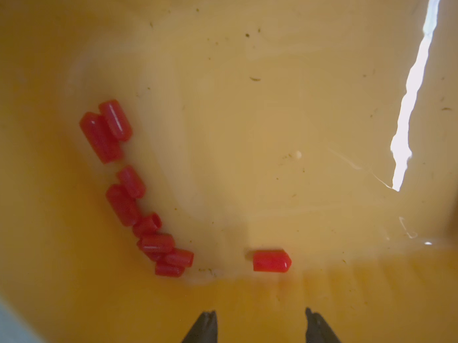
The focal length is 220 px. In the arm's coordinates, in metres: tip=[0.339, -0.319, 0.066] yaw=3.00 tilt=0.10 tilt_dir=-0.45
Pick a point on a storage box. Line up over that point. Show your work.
Storage box: pixel (272, 86)
Spot straight below the gripper: (260, 243)
Error right in the picture: about 0.005 m
Error up in the picture: about 0.085 m
Picture right, in the arm's axes = (cos(yaw), sin(yaw)) = (cos(3.00), sin(3.00)) = (-0.990, 0.141)
Picture up, in the arm's axes = (-sin(yaw), cos(yaw)) = (-0.141, -0.990)
Move = error right * picture right + error up * picture up = 0.005 * (-0.990, 0.141) + 0.085 * (-0.141, -0.990) = (-0.017, -0.083) m
Goal = tip + move = (0.339, -0.319) + (-0.017, -0.083) = (0.322, -0.402) m
Distance to move = sqrt((-0.017)^2 + (-0.083)^2) = 0.085 m
Lined up already (within 0.02 m)? 0.085 >= 0.02, so no
